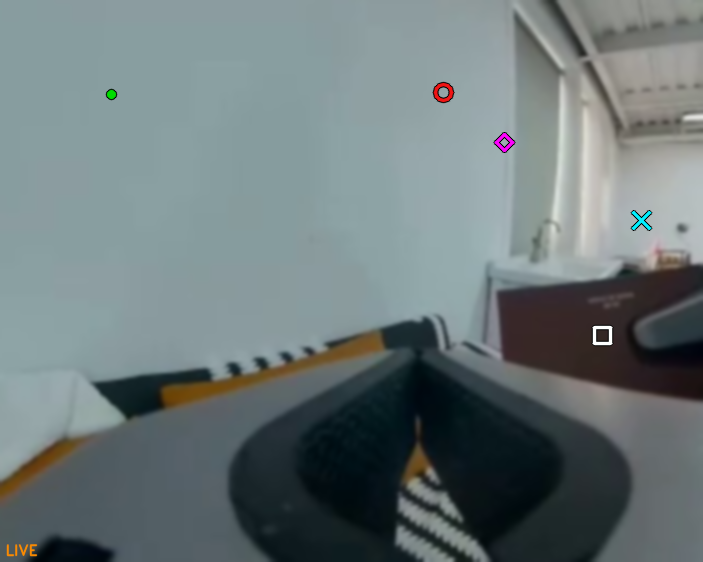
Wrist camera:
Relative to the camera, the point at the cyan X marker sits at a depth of four hundred twenty-one centimetres.
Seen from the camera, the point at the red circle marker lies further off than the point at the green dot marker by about fifty-six centimetres.
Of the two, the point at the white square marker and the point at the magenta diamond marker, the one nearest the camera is the point at the white square marker.
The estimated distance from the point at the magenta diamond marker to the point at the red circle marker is fifty-five centimetres.
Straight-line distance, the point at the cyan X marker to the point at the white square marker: six hundred twenty-two centimetres.
